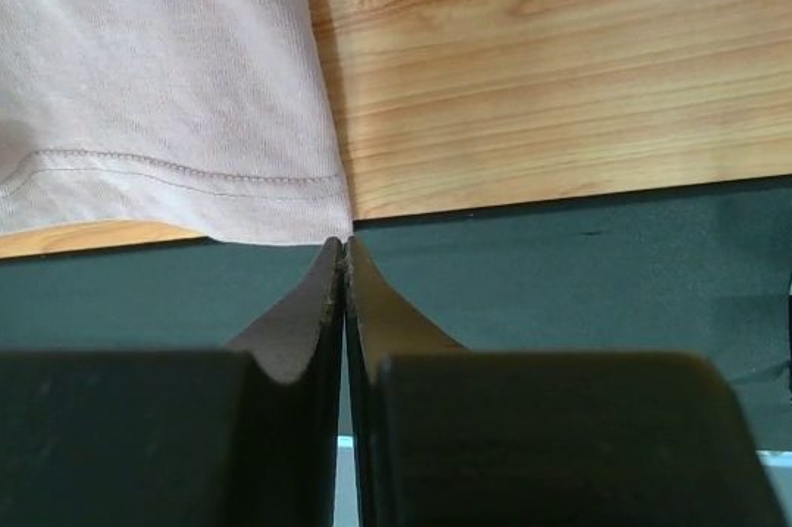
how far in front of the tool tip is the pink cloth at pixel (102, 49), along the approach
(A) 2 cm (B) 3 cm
B
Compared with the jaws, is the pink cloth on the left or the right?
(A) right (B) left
B
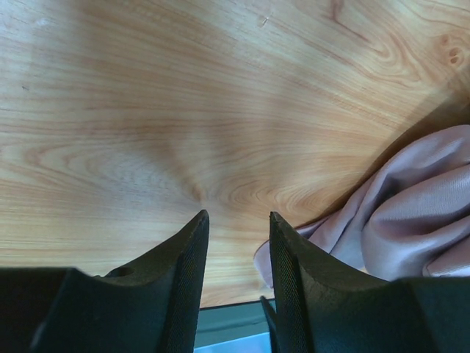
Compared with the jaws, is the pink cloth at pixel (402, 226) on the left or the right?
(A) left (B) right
B
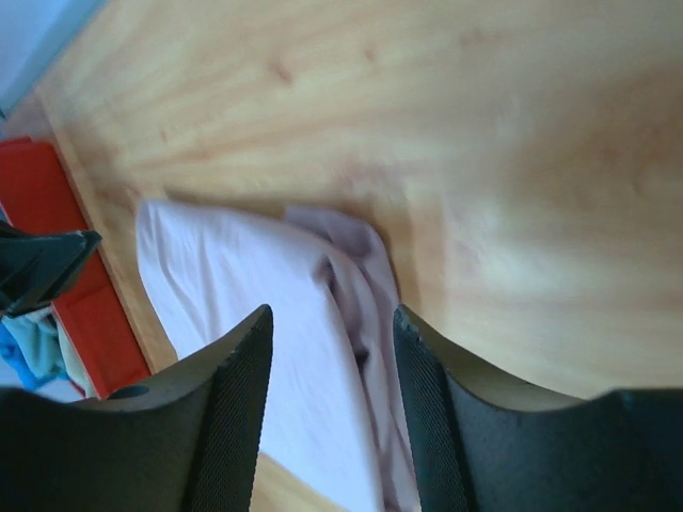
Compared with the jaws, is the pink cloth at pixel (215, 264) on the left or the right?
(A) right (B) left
B
